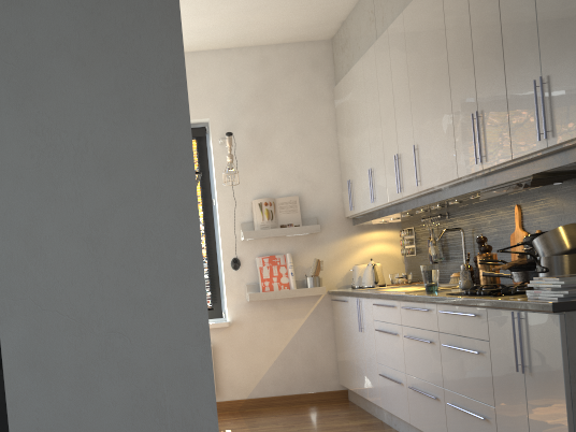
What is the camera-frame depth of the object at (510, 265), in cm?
439.8
